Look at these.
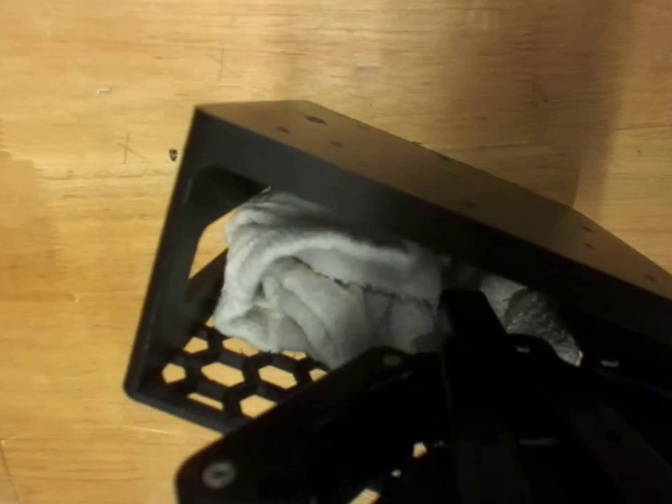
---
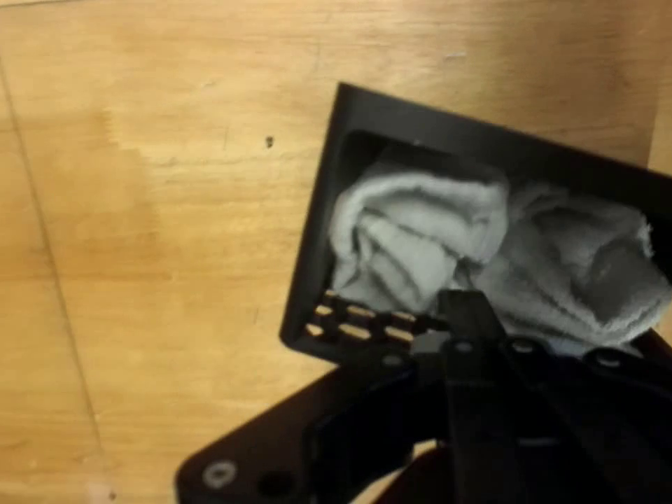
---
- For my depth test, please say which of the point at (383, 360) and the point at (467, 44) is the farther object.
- the point at (467, 44)
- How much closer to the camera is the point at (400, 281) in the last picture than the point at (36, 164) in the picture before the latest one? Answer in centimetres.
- 10cm
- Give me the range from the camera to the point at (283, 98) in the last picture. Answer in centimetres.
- roughly 27cm
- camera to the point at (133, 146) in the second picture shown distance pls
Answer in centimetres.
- roughly 29cm
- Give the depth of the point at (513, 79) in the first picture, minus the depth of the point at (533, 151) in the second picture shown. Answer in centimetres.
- 10cm
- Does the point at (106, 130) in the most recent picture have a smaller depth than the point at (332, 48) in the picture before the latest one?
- no
